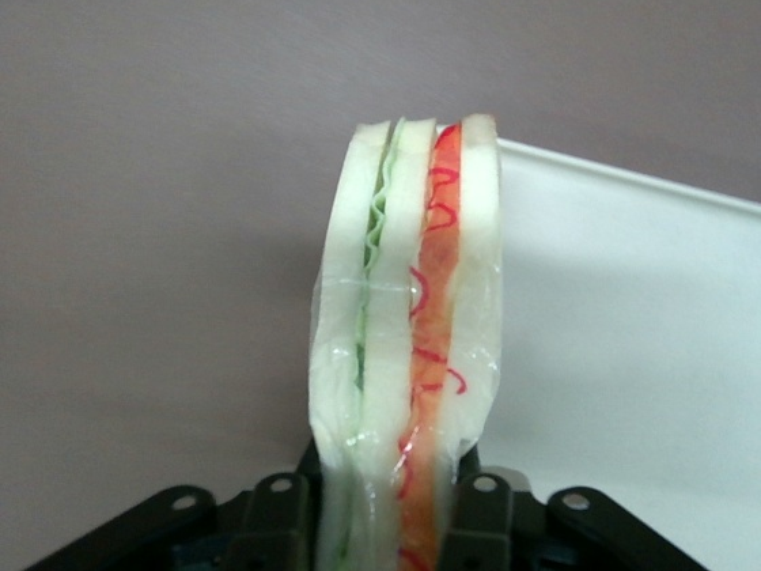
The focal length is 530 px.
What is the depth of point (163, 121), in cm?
23.9
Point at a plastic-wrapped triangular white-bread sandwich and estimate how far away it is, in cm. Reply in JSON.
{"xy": [405, 340], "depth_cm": 13.3}
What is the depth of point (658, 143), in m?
0.25
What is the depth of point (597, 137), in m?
0.25
